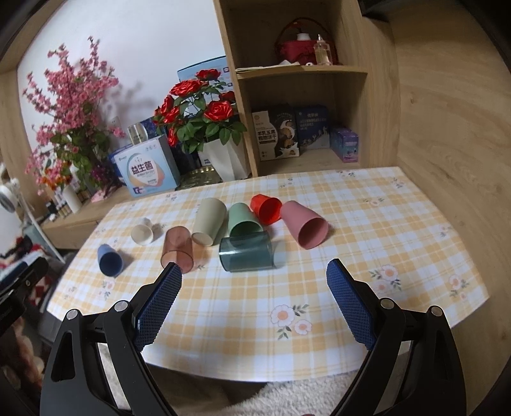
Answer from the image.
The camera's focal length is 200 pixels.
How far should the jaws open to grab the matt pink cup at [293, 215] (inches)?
It measures about 2.4 in.

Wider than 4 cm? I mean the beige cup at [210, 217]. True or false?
True.

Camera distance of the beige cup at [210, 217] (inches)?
It's about 17.7 in away.

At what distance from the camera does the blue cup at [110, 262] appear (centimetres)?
Approximately 42.2 cm.

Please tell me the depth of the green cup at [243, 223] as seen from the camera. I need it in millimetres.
It's about 420 mm away.

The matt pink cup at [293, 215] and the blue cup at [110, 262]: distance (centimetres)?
Looks like 48.3 cm.

